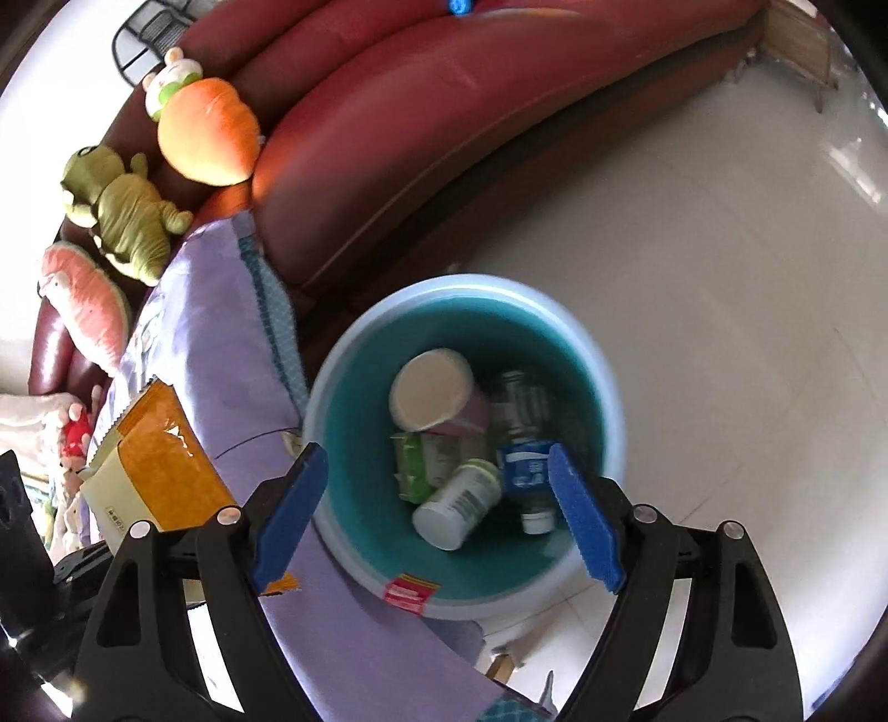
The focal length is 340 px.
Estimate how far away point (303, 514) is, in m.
0.087
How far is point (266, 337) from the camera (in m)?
0.348
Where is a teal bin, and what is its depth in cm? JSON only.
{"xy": [500, 324], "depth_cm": 25.4}
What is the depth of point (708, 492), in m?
0.418
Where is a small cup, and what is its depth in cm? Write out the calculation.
Location: (436, 394)
Edge pixels: (437, 433), (444, 348)
Span in pixels = sqrt((444 - 437)**2 + (433 - 348)**2) = 85 px
True span ~ 7.3 cm
Distance = focal length * true span / span in pixels = 340 * 7.3 / 85 = 29.2 cm
